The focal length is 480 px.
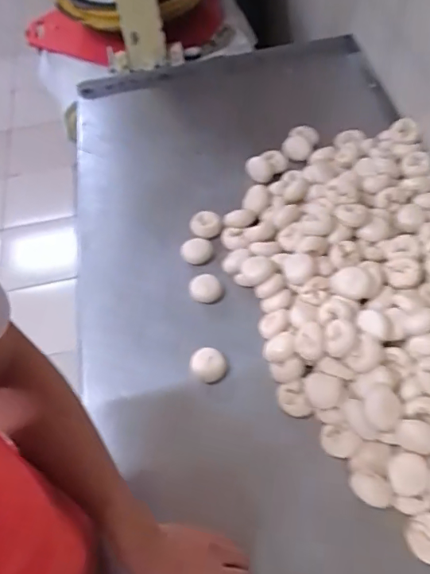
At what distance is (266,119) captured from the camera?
1.238 metres

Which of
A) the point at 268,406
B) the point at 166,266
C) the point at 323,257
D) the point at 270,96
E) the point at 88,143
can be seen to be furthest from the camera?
the point at 270,96

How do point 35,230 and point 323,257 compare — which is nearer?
point 323,257

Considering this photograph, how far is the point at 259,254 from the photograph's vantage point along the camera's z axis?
0.735m

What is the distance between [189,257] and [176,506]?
377 mm

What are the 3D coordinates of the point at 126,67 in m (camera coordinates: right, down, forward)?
(-0.202, -0.502, 1.086)

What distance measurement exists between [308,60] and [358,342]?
0.716 meters

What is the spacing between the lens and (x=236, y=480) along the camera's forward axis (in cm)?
59.9

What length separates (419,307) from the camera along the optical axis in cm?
63.5

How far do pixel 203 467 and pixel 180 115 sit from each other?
751mm

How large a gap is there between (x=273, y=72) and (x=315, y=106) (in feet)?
0.429

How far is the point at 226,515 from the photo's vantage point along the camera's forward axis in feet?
1.921

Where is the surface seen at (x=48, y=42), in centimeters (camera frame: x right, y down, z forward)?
(-48.7, -71.4, 138.7)

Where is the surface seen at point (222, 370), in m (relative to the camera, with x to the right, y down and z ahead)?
(0.011, 0.117, 0.669)

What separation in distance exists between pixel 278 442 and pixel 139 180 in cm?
55.7

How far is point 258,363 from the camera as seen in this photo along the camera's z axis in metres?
0.673

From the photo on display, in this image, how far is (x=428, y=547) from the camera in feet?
1.756

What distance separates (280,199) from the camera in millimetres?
810

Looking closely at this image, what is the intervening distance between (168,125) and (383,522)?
2.765ft

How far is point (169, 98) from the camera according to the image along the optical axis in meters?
1.059

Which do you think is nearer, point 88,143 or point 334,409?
point 334,409

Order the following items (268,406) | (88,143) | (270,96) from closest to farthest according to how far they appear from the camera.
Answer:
(268,406) < (88,143) < (270,96)

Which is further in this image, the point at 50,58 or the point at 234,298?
the point at 50,58
